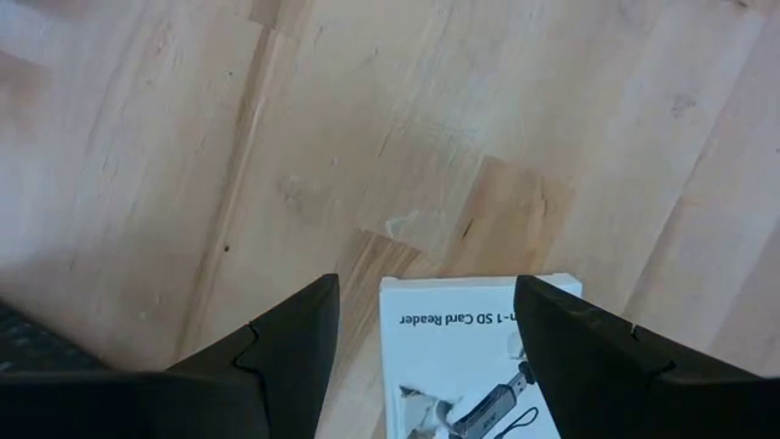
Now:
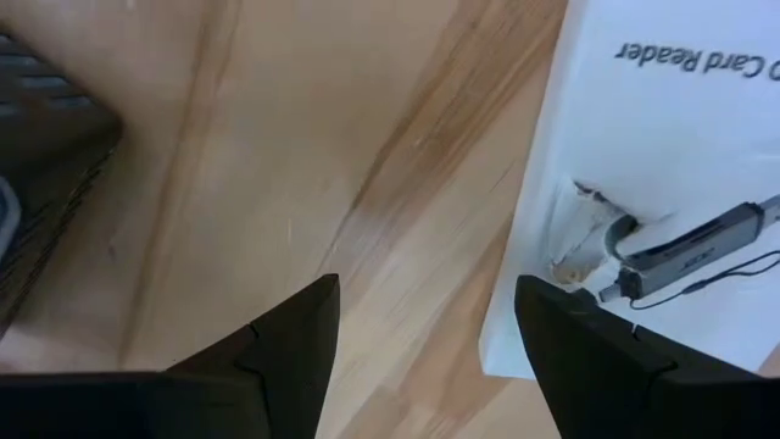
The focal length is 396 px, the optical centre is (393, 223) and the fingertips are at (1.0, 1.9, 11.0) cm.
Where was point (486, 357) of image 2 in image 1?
out of view
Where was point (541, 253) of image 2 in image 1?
[398, 432]
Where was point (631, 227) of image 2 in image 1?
[448, 405]
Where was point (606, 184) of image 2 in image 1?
[419, 384]
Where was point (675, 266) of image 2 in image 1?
[479, 427]
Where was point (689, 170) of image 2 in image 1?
[461, 371]
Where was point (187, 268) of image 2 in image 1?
out of view
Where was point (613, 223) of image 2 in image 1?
[437, 404]
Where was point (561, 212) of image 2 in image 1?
[401, 406]
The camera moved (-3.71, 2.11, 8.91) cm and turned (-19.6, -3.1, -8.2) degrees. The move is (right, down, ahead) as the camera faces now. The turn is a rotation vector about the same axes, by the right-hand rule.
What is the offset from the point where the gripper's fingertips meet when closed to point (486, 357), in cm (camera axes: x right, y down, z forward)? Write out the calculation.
In image 1: out of view, so can't triangulate
Depth by eye ~ 13.1 cm
Right of the camera = (x - centre x) * depth / focal length = (486 - 393) * 13.1 / 396 = 3.1 cm
Down from the camera = (y - centre y) * depth / focal length = (357 - 223) * 13.1 / 396 = 4.4 cm
Offset = (right, down, depth) - fingertips = (3.1, 4.4, 13.1) - (1.0, 1.9, 11.0) = (2.1, 2.5, 2.1) cm
Between the fingers? no
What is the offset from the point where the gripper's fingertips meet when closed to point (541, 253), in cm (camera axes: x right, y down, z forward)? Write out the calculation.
In image 1: (398, 432)
Lens distortion: small
Without the rotation = (398, 432) rotated by (19.6, 3.1, 8.2) degrees = (400, 281)
Parallax in x = 400 - 541 = -141 px
Pixels from centre = 400 - 393 = 7 px
Depth = (focal length * move right - pixels from centre * move ahead) / parallax = (396 * (-3.71) - 7 * 8.91) / (-141) = (-1469.16 - 62.37) / (-141) = -1531.53 / (-141) = 10.9 cm
Right of the camera = (x - centre x) * depth / focal length = (541 - 393) * 10.9 / 396 = 4.1 cm
Down from the camera = (y - centre y) * depth / focal length = (253 - 223) * 10.9 / 396 = 0.8 cm
Offset = (right, down, depth) - fingertips = (4.1, 0.8, 10.9) - (1.0, 1.9, 11.0) = (3.1, -1.1, -0.1) cm
Between the fingers? maybe
